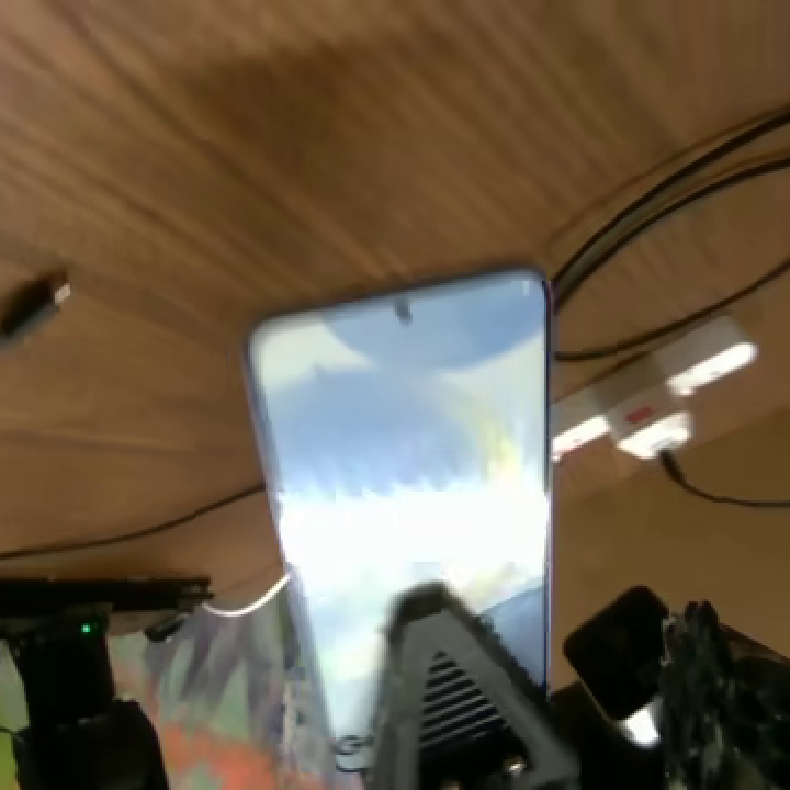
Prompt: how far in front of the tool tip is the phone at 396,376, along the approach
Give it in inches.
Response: about 3.3 inches

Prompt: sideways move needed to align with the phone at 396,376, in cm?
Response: 1.4 centimeters to the right

